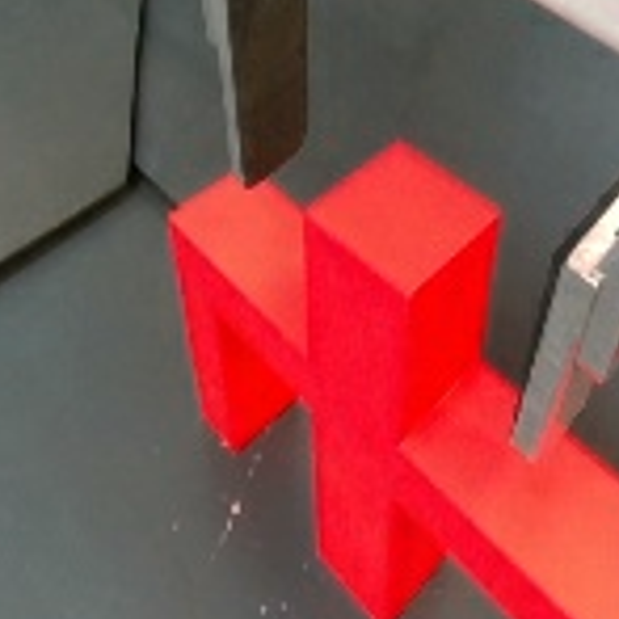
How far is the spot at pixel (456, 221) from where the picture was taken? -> 140 millimetres
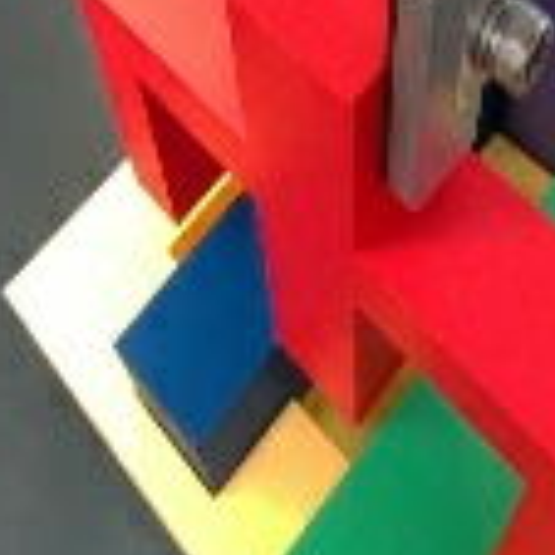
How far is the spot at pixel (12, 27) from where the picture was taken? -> 402 millimetres
